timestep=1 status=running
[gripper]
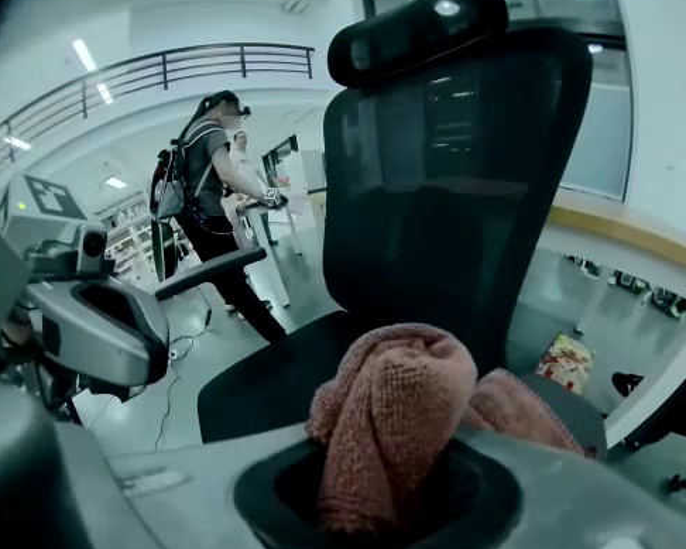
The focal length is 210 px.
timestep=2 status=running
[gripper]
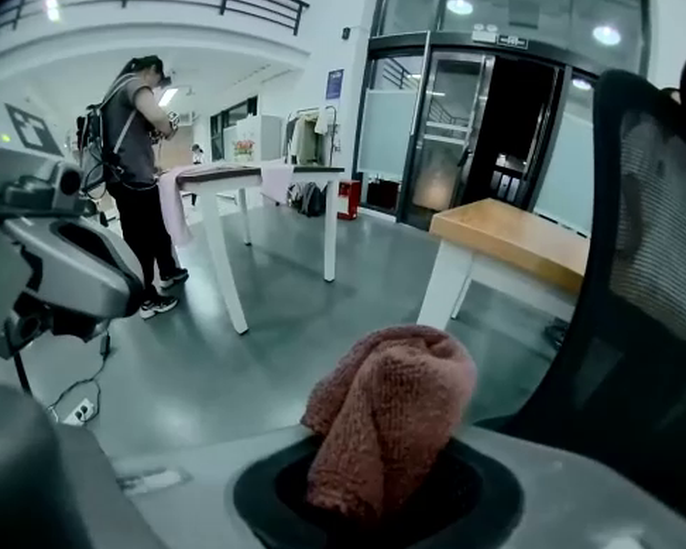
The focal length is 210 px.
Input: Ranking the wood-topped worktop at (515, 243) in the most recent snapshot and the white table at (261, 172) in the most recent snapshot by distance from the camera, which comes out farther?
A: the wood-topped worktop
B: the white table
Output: B: the white table
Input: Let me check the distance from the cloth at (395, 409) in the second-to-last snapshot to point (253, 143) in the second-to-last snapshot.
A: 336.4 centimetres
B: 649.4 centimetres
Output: B: 649.4 centimetres
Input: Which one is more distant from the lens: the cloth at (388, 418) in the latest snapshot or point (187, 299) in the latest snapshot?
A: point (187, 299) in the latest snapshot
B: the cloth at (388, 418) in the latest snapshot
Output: A: point (187, 299) in the latest snapshot
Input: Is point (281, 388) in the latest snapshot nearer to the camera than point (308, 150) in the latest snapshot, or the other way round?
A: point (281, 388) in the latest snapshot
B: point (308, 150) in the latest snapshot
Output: A: point (281, 388) in the latest snapshot
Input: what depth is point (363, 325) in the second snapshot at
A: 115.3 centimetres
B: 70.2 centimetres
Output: A: 115.3 centimetres
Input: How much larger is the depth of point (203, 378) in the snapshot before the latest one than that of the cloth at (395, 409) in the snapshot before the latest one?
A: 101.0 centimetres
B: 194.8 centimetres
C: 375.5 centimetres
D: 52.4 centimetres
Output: A: 101.0 centimetres
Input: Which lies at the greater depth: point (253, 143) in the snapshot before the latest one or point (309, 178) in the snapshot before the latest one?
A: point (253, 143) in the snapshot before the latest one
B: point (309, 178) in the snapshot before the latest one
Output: A: point (253, 143) in the snapshot before the latest one
